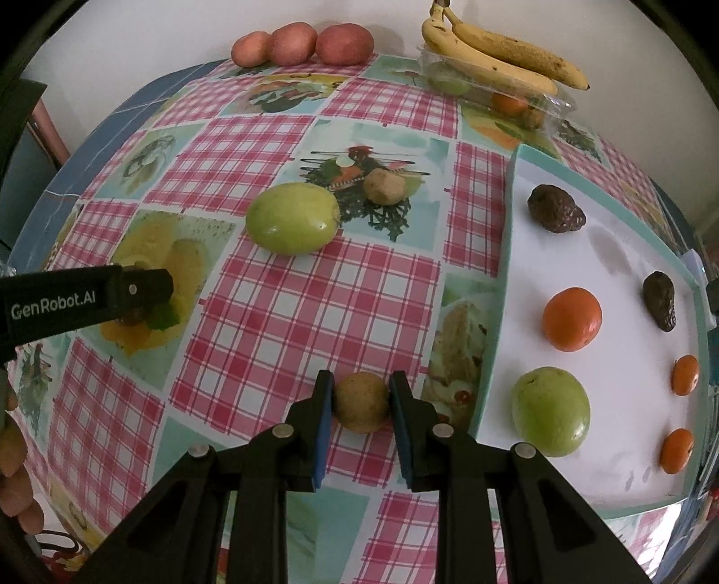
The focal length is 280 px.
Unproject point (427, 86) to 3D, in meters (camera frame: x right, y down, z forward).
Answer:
(0.083, -0.266, 0.243)

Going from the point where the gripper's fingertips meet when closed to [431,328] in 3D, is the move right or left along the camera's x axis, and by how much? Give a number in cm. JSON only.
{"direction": "right", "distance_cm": 3.6}

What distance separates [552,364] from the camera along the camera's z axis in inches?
4.94

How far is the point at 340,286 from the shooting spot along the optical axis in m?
0.145

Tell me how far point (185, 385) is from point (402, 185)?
16.7 centimetres

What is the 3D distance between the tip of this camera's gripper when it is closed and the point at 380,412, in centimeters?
2.2

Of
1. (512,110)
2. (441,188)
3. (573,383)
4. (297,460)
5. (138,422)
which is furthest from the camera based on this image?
(512,110)

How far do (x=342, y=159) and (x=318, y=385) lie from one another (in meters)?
0.159

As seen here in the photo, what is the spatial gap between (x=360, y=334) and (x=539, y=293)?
4.32 inches

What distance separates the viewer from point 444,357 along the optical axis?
0.434ft

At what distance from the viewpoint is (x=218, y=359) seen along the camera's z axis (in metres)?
0.129

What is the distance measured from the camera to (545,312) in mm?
120

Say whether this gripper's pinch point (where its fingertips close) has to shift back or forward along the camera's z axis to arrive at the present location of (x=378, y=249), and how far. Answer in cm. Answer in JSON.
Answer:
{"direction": "forward", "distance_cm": 2.4}

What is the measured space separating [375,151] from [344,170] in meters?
0.032

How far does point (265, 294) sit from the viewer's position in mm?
143

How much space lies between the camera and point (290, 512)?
10.3 centimetres

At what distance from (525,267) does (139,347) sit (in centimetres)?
24.3

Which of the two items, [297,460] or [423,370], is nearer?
[297,460]

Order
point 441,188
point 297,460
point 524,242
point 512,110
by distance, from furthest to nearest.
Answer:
point 512,110 > point 441,188 > point 524,242 > point 297,460

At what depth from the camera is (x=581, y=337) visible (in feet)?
0.341

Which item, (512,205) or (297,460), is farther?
(512,205)

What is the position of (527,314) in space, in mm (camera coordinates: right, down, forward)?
(96, 3, 136)

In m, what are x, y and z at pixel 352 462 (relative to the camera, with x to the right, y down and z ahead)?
(-0.003, 0.071, 0.114)

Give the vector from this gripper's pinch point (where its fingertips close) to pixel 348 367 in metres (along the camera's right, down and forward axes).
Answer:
(-0.006, -0.008, 0.001)

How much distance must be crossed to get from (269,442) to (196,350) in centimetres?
8.7

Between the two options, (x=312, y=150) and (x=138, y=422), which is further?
(x=312, y=150)

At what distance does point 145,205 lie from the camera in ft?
0.561
